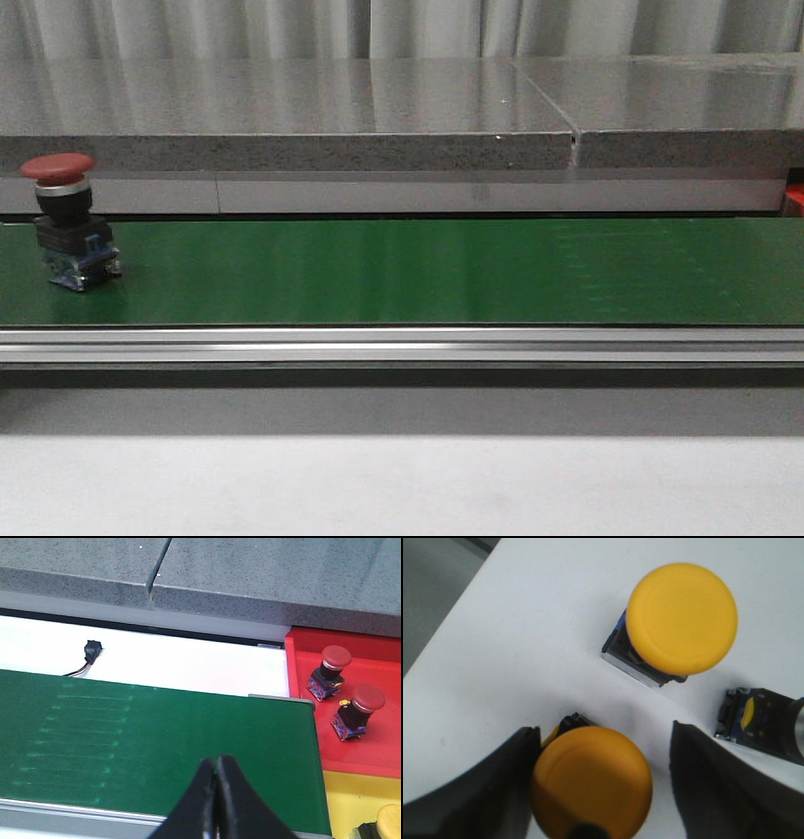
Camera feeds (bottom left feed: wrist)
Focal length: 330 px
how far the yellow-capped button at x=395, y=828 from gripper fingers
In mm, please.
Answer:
245 millimeters
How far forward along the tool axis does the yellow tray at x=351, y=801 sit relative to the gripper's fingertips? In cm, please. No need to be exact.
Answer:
21 centimeters
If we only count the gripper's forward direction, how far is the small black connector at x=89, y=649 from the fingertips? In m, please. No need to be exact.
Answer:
0.40 meters
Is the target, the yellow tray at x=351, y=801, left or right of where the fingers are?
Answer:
right
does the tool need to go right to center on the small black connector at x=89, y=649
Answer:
no
